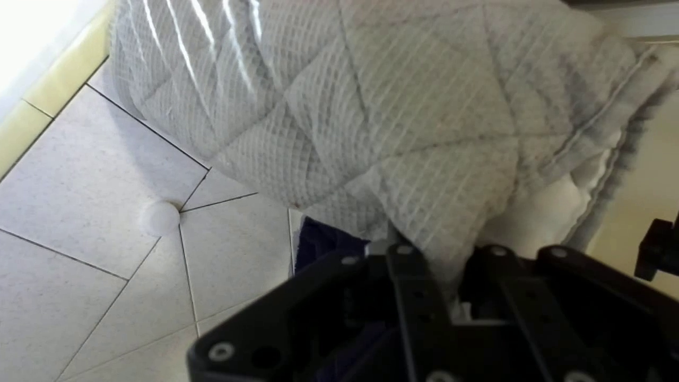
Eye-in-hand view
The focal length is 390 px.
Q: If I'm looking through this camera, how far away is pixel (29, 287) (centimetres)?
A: 26.8
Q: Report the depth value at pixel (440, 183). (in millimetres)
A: 118
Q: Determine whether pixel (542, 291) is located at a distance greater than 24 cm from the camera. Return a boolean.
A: False
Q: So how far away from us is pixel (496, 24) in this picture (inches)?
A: 4.8
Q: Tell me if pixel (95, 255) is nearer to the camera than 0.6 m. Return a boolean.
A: True
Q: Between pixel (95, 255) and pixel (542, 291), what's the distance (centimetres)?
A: 30.4
